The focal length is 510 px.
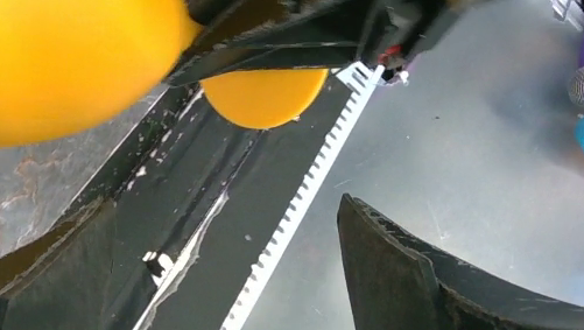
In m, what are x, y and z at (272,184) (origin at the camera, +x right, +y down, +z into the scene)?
(-0.017, 0.016, 0.403)

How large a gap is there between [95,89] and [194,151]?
25.4 centimetres

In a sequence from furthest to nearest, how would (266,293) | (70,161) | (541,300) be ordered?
(266,293)
(70,161)
(541,300)

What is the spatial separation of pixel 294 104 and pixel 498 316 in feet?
0.534

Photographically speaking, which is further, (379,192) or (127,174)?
(379,192)

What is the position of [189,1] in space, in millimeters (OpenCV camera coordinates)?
(-37, -59, 178)

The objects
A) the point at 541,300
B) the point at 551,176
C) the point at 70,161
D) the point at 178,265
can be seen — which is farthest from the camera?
the point at 551,176

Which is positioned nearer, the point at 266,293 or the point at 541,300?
the point at 541,300

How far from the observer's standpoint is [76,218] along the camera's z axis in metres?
0.123

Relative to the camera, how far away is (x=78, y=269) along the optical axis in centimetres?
10.9

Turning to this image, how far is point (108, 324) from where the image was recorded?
1.053ft

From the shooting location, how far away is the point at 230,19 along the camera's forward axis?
0.171 metres

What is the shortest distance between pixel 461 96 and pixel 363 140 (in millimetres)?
144

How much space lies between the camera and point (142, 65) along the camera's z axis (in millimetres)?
137

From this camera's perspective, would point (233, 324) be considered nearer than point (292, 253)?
Yes

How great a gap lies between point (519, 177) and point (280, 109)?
0.413m

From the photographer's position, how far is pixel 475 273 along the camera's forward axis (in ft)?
0.320

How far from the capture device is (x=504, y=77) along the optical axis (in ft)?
1.912

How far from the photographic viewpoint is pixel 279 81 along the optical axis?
22.4 centimetres

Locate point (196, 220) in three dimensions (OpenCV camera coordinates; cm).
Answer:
(-7.1, 4.1, 36.5)

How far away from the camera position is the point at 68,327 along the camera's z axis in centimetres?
10.2

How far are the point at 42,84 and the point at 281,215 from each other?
0.303m

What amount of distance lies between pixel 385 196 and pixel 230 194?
0.151 m
